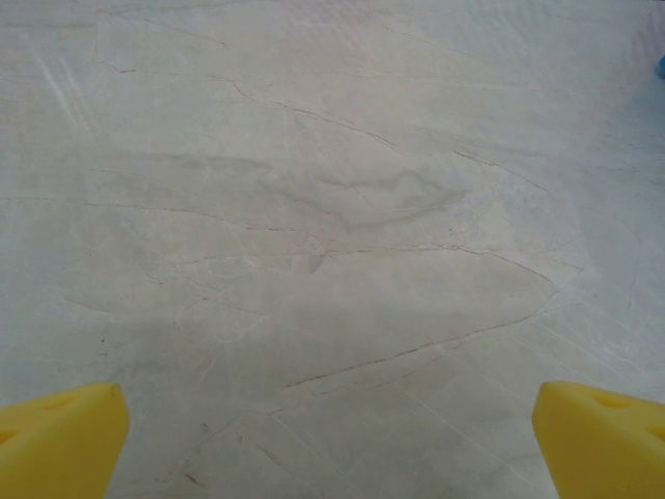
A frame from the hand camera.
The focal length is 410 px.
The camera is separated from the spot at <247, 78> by 24.7 cm.
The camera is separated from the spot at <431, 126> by 22.9 cm.
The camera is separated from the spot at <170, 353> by 14.6 cm.
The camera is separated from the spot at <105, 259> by 16.8 cm.
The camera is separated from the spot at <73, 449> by 7.5 cm.
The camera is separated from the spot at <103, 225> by 17.8 cm.
